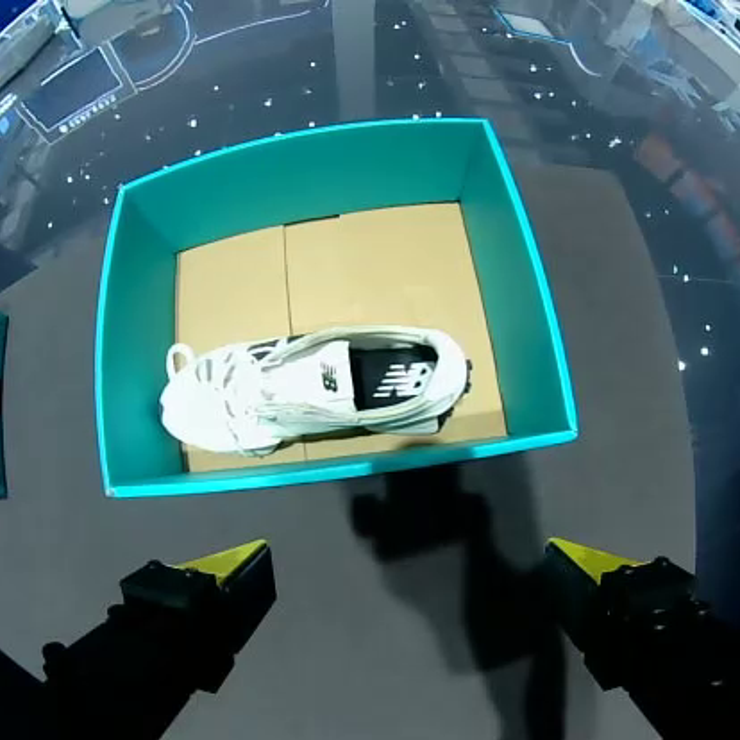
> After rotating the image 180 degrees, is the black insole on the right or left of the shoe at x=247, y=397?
left
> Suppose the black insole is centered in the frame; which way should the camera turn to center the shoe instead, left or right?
left
